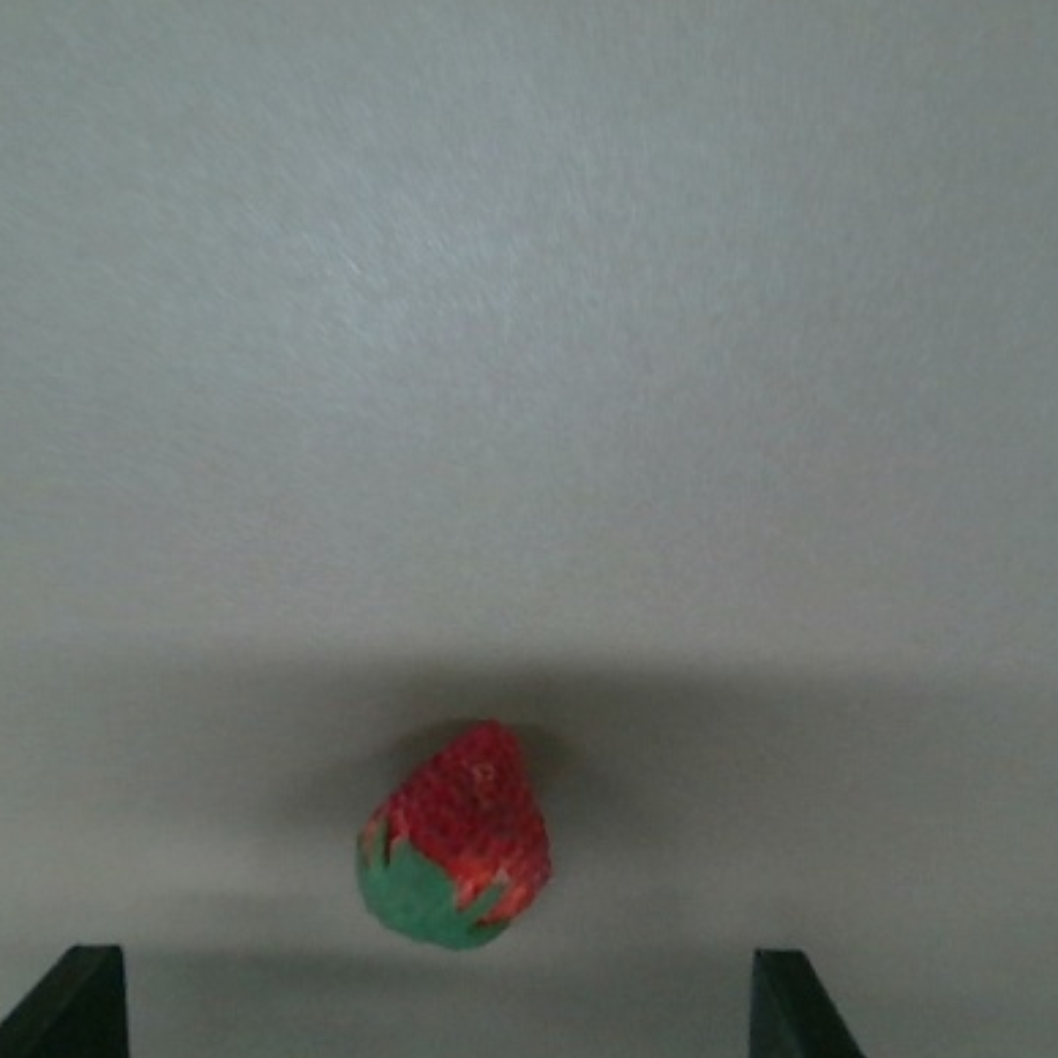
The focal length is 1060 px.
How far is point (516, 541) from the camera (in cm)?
18.6
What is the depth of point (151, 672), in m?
0.187
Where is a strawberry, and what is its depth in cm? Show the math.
Position in the image: (454, 849)
Edge pixels: (380, 921), (527, 787)
Apparent size = sqrt((527 - 380)**2 + (921 - 787)**2) = 199 px
Real size ~ 3.2 cm
Depth = focal length * real size / apparent size = 1060 * 3.2 / 199 = 17.0 cm
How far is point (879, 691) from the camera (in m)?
0.188
